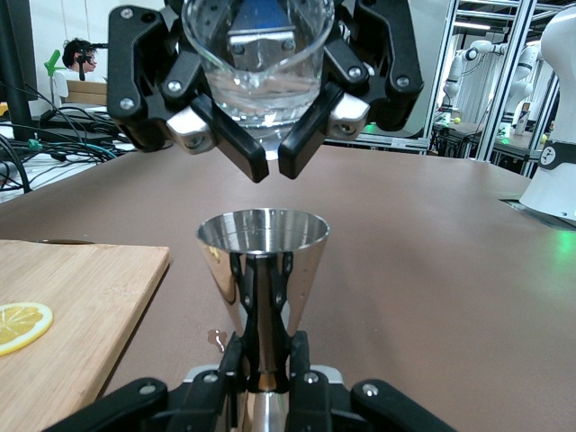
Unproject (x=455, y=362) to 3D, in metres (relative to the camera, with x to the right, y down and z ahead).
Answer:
(0.137, 0.119, 0.288)

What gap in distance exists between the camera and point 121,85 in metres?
0.175

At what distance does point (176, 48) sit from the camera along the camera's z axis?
19.7 centimetres

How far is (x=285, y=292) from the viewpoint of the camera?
117 millimetres

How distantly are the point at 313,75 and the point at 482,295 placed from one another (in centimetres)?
33.6

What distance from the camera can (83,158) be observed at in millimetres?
820

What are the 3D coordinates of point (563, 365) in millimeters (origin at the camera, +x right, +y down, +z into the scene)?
(234, 125, 297)

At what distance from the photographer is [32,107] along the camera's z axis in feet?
2.789

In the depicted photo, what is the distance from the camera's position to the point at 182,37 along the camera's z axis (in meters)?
0.195

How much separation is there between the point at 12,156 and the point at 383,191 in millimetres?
718

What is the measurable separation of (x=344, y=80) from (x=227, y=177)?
24.76 inches

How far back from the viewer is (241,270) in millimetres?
113

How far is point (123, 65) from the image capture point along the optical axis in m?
0.178

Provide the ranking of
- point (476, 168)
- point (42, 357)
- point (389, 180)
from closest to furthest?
point (42, 357) < point (389, 180) < point (476, 168)

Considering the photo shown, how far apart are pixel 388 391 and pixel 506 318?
31.8 centimetres

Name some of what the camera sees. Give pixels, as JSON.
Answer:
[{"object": "clear glass beaker", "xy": [258, 56]}]

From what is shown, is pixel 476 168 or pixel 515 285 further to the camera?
pixel 476 168

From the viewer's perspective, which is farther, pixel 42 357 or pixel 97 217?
pixel 97 217
